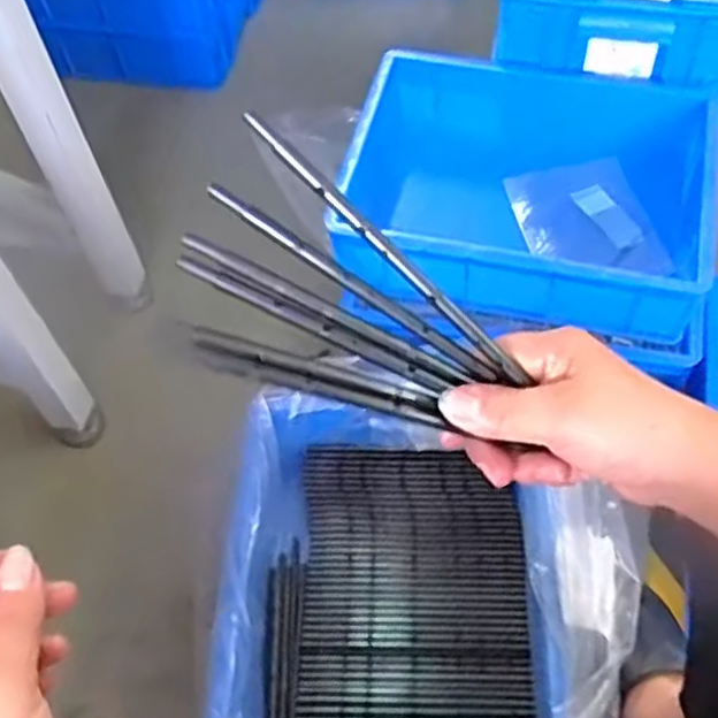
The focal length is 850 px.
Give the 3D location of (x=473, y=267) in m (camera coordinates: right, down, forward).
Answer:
(0.124, -0.099, 0.911)

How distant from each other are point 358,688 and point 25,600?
1.750 feet

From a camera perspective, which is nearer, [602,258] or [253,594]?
[253,594]

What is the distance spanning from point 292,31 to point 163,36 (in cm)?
28.5

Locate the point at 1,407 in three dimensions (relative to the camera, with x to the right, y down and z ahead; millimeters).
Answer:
(-420, 58, 1035)

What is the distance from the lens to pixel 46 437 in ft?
3.411

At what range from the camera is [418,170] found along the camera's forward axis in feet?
3.518

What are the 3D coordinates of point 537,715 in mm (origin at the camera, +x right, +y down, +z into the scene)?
(164, 327, 769)

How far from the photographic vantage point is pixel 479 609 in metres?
0.853

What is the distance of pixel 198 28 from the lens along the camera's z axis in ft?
4.291

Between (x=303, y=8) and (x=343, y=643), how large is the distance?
1188 millimetres

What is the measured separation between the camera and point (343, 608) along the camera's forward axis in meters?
0.862

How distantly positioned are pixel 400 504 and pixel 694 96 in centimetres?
61.3

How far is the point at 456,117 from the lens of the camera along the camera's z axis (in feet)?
3.518

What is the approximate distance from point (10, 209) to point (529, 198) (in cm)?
62.2

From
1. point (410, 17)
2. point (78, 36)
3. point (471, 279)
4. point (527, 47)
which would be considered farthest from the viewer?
point (410, 17)

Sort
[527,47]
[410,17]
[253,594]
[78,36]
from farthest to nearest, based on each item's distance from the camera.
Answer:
[410,17], [78,36], [527,47], [253,594]

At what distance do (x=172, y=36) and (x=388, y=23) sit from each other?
1.438 feet

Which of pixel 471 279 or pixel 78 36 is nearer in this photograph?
pixel 471 279

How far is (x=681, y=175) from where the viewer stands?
1.035 meters

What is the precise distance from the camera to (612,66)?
1.034 meters

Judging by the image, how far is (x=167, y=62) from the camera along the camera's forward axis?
1.379m

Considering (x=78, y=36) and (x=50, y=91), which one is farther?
(x=78, y=36)
